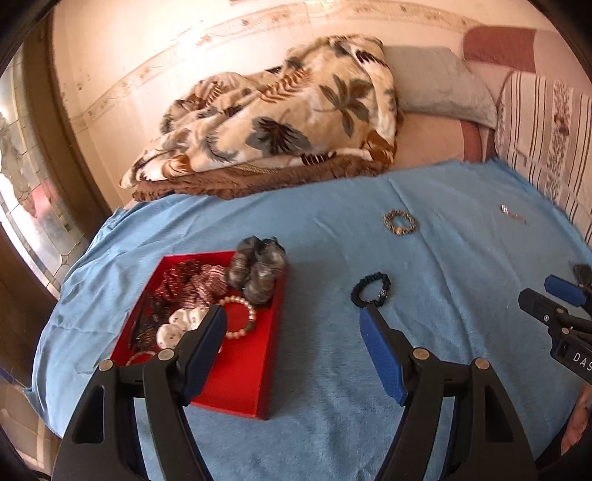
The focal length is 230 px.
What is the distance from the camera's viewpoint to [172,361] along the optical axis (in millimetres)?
69

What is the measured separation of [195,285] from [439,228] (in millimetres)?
411

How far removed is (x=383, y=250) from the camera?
337 millimetres

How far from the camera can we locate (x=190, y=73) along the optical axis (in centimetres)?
61.7

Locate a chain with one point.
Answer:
(512,214)

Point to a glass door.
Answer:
[22,207]

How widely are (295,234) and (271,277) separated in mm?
158

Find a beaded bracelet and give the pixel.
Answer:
[400,221]

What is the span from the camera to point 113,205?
0.965 metres

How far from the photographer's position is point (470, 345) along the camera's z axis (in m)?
0.189

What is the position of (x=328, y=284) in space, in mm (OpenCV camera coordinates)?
(48, 50, 312)

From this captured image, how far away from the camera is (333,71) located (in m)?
0.420

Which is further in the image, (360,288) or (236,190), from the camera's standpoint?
(236,190)

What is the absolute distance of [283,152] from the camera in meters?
0.491

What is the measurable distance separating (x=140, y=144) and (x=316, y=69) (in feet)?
2.826

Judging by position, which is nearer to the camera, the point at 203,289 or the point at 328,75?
the point at 203,289

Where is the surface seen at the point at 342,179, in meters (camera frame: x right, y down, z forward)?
(0.118, -0.171, 0.537)

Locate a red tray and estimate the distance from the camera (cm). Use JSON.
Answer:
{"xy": [272, 318], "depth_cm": 24.7}

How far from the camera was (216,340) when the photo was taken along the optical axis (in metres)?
0.099

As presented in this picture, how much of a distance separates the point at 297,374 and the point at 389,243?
243 mm

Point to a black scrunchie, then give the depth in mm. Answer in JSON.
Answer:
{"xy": [371, 289], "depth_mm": 290}

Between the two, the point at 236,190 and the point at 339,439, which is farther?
the point at 236,190
